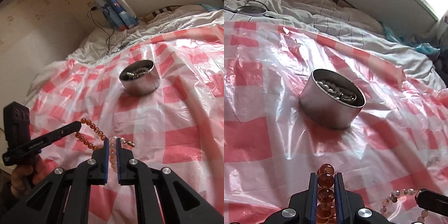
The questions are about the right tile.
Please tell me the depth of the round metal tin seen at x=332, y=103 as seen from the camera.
238 millimetres.

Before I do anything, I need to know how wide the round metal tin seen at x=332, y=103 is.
89 millimetres.

